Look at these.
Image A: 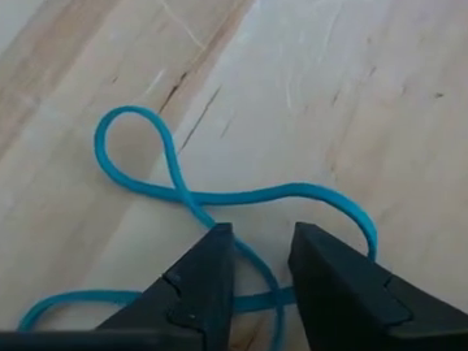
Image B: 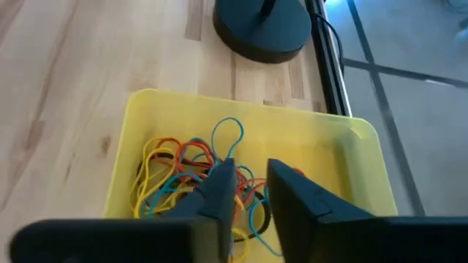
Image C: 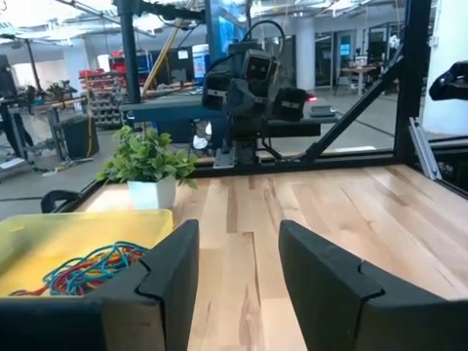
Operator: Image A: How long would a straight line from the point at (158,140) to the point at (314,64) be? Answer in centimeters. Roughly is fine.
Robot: 4 centimeters
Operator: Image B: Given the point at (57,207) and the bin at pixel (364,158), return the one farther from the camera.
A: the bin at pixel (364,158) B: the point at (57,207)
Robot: A
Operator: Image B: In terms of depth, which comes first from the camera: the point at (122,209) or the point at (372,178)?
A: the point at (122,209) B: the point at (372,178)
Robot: A
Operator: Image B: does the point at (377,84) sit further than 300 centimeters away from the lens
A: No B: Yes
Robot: A
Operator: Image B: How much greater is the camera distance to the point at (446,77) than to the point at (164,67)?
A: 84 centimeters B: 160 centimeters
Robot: B
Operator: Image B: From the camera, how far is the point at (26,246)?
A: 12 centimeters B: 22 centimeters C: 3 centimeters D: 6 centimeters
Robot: C
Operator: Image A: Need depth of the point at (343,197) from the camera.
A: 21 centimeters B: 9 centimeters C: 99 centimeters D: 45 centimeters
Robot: B
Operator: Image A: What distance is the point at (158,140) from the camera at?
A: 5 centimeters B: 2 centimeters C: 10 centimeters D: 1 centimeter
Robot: C
